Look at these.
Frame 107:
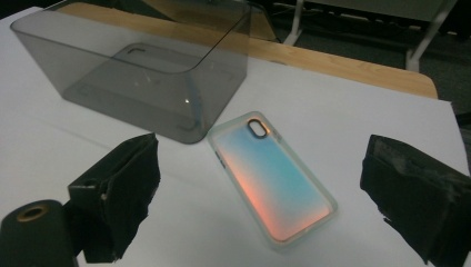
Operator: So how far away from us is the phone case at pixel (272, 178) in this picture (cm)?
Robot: Its depth is about 24.8 cm.
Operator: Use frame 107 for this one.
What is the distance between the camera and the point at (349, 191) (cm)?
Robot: 23.8 cm from the camera.
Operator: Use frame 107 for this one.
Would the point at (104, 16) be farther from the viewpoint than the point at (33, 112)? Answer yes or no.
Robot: yes
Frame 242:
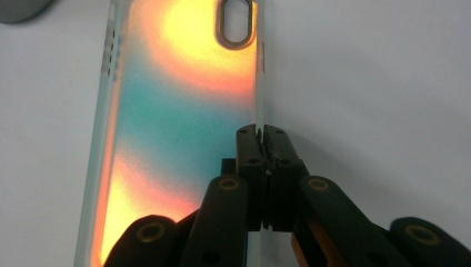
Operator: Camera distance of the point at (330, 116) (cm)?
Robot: 12.3 cm or so.
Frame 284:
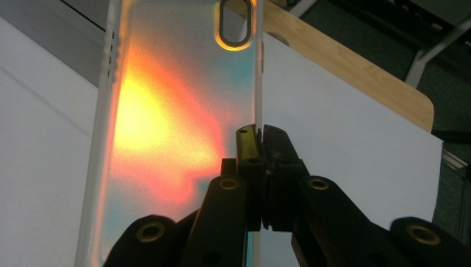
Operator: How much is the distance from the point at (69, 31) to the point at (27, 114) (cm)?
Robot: Best guess: 10.6 cm.
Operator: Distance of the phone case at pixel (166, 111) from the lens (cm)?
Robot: The depth is 11.8 cm.
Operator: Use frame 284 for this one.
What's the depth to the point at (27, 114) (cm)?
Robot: The point at (27, 114) sits about 20.9 cm away.
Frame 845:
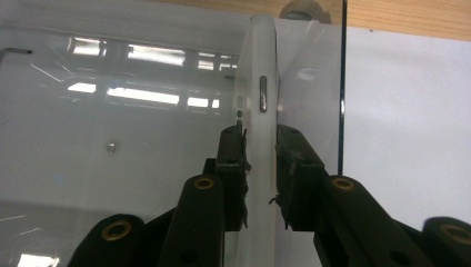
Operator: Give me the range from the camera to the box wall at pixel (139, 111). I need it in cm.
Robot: Around 17.5 cm.
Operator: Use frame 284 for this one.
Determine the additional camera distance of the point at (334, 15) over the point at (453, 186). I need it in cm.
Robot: Roughly 37.6 cm farther from the camera.
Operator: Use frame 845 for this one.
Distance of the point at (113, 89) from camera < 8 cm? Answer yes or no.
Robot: no
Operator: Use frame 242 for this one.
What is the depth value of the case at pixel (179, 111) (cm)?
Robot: 10.0 cm.
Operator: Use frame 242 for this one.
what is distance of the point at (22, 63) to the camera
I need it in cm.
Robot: 11.8 cm or so.
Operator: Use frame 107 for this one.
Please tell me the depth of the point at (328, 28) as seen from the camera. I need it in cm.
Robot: That's 176.5 cm.
